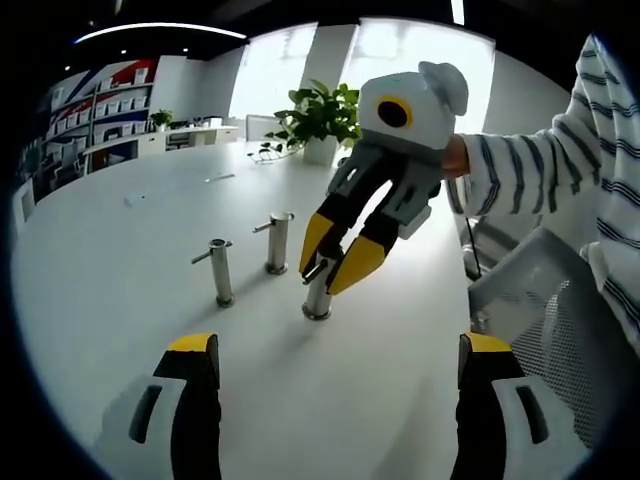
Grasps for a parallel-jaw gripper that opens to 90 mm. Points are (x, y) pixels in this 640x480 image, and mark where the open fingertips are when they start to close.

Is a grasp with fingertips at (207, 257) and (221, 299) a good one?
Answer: Yes

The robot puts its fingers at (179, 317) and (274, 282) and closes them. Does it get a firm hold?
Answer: No

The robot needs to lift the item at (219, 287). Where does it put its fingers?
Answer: [[171, 290], [257, 262]]

